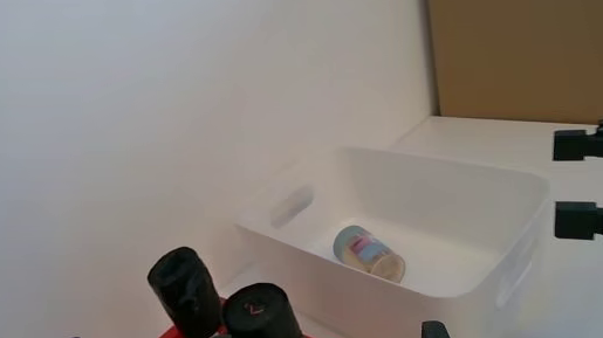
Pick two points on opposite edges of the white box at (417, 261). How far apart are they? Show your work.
Physical size: about 28.9 cm
Endpoints: (244, 234), (533, 280)
Apparent size = sqrt((533 - 244)^2 + (280 - 234)^2) = 293 px
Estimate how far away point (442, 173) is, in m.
0.520
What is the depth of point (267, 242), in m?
0.471
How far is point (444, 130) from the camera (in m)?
0.826
